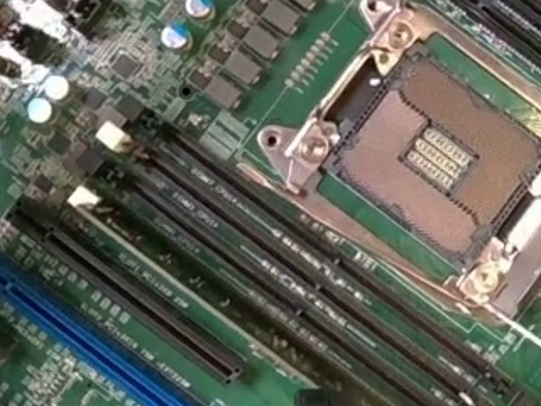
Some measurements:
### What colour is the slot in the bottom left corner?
The slot in the bottom left corner is blue.

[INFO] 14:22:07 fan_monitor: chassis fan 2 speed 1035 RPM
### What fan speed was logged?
1035 RPM

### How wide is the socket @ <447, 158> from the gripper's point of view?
It measures about 2.2in.

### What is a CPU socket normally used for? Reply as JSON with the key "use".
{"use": "holding a processor and connecting it to the board"}

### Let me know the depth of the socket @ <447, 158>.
8.8in from the camera.

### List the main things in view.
Circuit board, CPU socket, memory slots, expansion slots, capacitors

